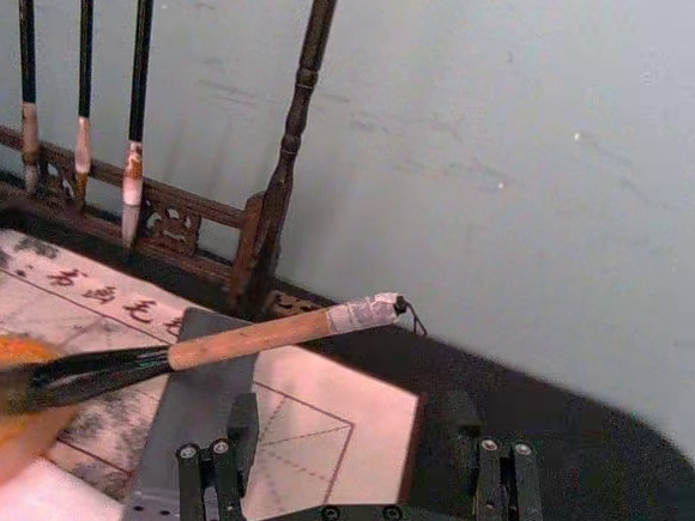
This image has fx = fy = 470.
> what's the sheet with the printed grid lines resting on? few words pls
a dark tabletop
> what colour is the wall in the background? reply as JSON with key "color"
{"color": "light blue-grey"}
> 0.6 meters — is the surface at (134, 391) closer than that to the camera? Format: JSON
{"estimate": true}
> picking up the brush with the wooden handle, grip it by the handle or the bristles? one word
handle
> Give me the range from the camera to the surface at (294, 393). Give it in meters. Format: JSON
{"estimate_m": 0.332}
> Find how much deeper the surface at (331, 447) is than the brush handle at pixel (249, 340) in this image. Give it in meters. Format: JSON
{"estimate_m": 0.081}
